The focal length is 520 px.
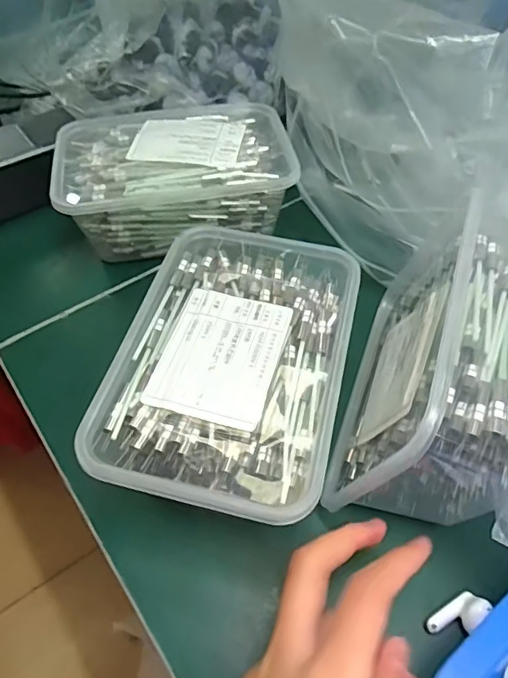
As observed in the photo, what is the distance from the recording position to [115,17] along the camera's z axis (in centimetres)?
37.5

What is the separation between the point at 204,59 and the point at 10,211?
0.218m

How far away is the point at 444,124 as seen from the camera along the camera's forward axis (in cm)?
32.0

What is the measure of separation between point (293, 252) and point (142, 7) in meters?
0.238

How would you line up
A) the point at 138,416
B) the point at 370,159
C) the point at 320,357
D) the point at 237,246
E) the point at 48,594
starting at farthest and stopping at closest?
the point at 48,594 → the point at 370,159 → the point at 237,246 → the point at 320,357 → the point at 138,416

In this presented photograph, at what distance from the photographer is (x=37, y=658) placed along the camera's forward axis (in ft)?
2.840

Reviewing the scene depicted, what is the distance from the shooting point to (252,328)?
0.927 feet

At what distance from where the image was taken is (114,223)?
36.5cm

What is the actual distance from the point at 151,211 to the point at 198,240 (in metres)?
0.057

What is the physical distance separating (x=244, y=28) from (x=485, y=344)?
0.394 meters

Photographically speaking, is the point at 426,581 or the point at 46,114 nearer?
the point at 426,581

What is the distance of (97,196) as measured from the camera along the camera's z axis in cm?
35.0

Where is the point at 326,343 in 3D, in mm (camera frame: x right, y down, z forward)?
(40, 2, 285)

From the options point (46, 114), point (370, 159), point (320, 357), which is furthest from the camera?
point (46, 114)

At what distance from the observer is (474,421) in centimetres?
21.4

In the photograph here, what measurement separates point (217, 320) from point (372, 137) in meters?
0.172

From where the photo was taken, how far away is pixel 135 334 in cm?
27.8

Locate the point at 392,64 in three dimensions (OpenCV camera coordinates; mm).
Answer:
(83, -164, 309)

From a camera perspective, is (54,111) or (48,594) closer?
(54,111)

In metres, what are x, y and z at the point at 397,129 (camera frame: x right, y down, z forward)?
(0.094, -0.137, 0.337)

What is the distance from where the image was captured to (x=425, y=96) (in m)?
0.315

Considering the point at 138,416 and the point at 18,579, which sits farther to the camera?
the point at 18,579

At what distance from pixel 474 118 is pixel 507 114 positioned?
18mm
